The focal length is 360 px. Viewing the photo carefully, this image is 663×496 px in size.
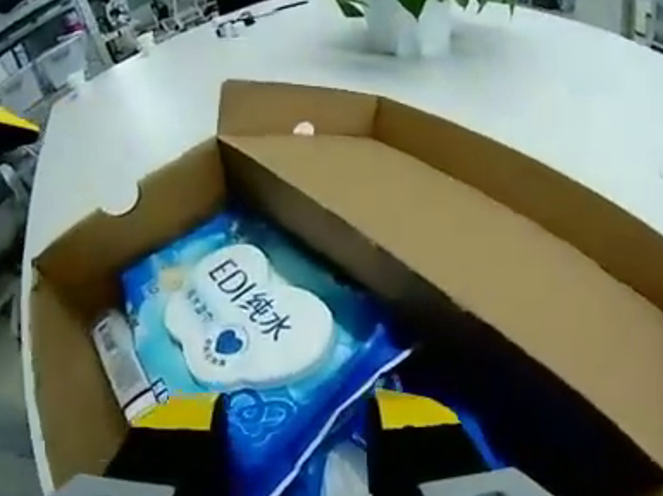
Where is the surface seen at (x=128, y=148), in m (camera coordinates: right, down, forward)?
(-0.302, -0.148, 0.469)

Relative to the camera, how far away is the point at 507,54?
1.559ft

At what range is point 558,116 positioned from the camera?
1.099ft

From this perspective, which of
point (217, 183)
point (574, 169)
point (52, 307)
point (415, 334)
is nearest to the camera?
point (415, 334)

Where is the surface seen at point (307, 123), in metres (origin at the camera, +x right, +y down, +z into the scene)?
(-0.017, -0.096, 0.269)

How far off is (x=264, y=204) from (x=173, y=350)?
9.9 cm

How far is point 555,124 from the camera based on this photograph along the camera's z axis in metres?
0.324

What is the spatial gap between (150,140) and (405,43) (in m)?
0.414

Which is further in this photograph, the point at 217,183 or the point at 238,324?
the point at 217,183

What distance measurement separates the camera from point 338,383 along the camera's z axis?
0.464 ft

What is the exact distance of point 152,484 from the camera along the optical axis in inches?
2.24

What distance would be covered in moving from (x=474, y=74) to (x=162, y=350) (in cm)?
48.1

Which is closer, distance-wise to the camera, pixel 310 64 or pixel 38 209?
pixel 38 209

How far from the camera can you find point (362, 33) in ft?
2.120

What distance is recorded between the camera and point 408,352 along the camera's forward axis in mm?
138

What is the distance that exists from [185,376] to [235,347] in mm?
31

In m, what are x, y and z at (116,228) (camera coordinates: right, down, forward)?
(-0.136, -0.012, 0.202)

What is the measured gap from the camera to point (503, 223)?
0.200 metres

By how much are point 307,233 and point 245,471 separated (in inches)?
4.52

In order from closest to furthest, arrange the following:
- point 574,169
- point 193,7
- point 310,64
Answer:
point 574,169 < point 310,64 < point 193,7

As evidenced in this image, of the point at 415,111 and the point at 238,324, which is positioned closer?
the point at 238,324

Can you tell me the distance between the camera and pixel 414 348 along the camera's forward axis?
0.455 feet

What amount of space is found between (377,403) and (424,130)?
0.767ft
